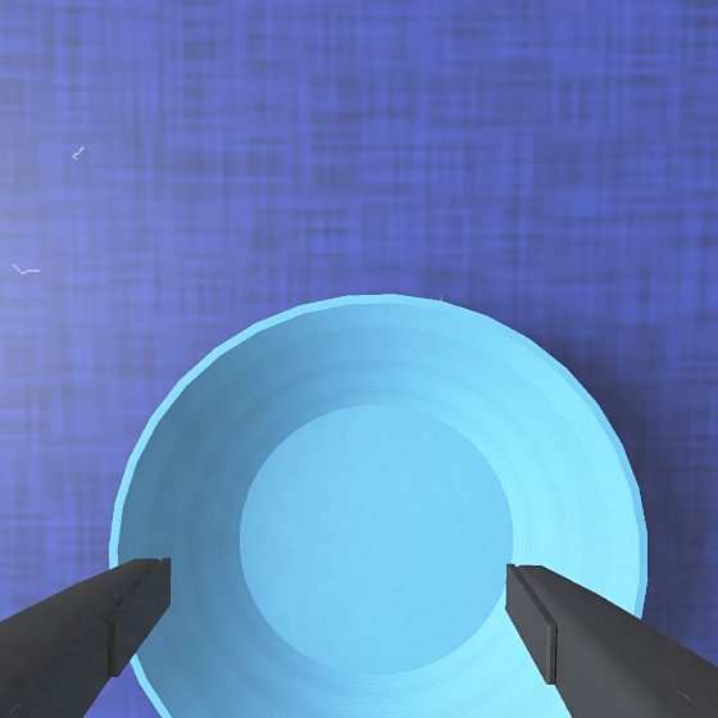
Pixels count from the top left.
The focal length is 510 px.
depth of the surface at (454, 166)
Answer in centimetres.
19.9 centimetres
Camera distance of the surface at (136, 414)? Answer in centimetres.
20.3 centimetres
Now find how far the plate located at (371, 516) is from the surface at (475, 673). Answer in centimetres.
7.2 centimetres
Depth of the surface at (205, 434) from the viewer? Answer in centimetres.
18.7 centimetres
How far back from the lens is the surface at (475, 673)? Answer in centimetres.
19.8 centimetres
depth of the plate located at (371, 516)
Answer in centimetres.
20.0 centimetres
